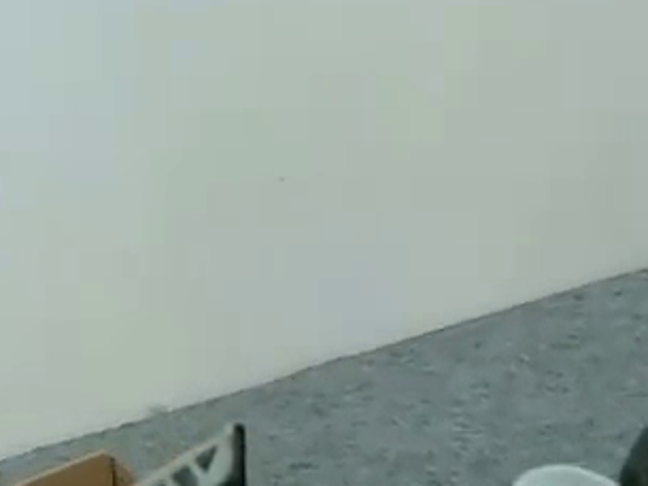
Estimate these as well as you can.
From the lens, pixel column 326, row 7 is about 650mm away.
The depth of pixel column 451, row 149 is 736mm.
Relative to the camera, pixel column 205, row 402 sits at a depth of 706mm.
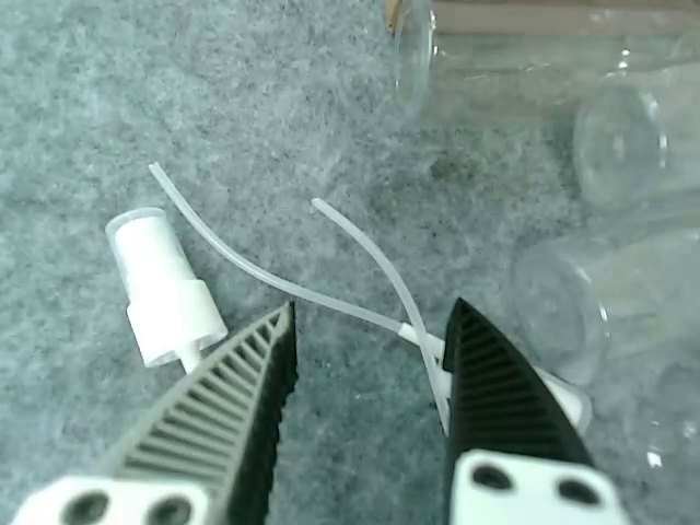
From the lens, pixel column 95, row 136 is about 156mm away.
The depth of pixel column 654, row 349 is 149mm.
Relative to the camera, pixel column 73, row 387 sits at a depth of 141mm.
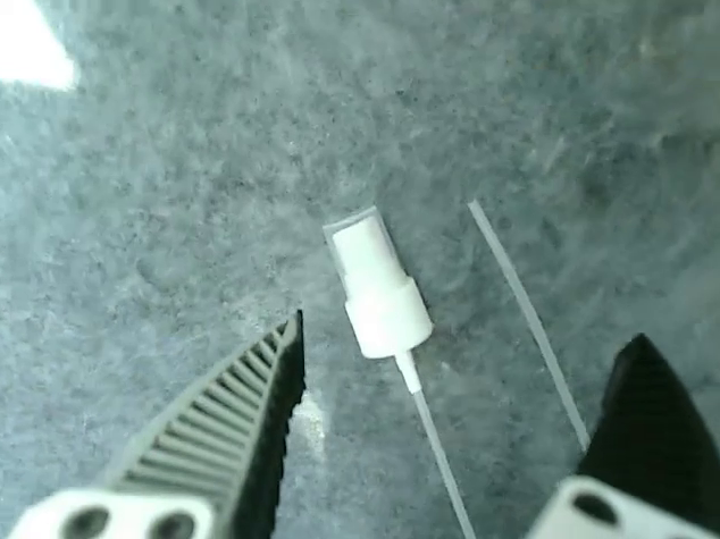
From the lens, pixel column 271, row 52 is about 145mm away.
The depth of pixel column 427, row 356 is 162mm.
Relative to the camera, pixel column 591, row 291 sits at a depth of 155mm.
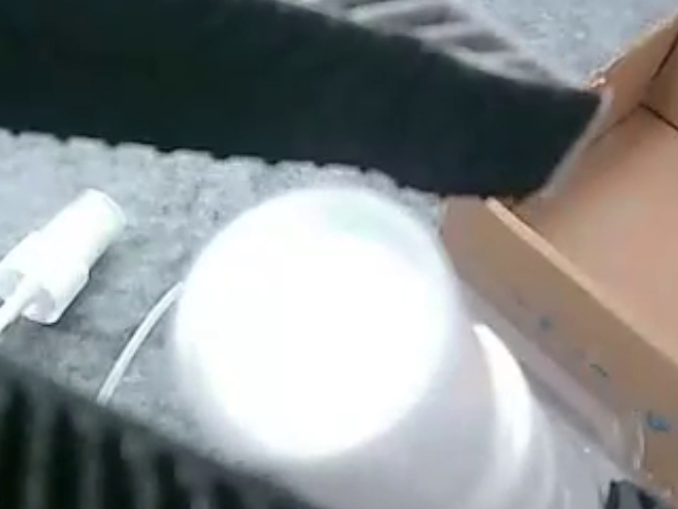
From the lens, pixel column 272, row 149 is about 101mm away.
The depth of pixel column 522, row 13 is 415mm.
Relative to the camera, pixel column 585, row 346 sits at a depth of 294mm.
